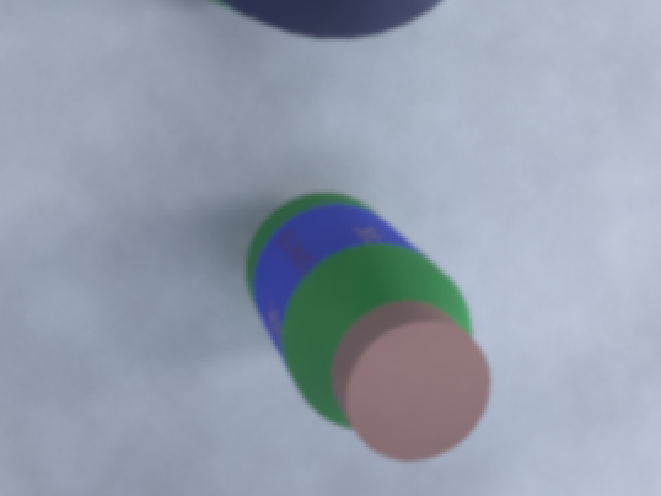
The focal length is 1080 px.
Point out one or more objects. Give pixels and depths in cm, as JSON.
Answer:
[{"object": "bottle", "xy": [367, 327], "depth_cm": 21.2}]

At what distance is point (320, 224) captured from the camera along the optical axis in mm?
261

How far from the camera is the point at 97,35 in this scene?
0.269m

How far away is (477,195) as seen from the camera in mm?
301

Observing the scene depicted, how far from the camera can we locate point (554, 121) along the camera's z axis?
30.0cm
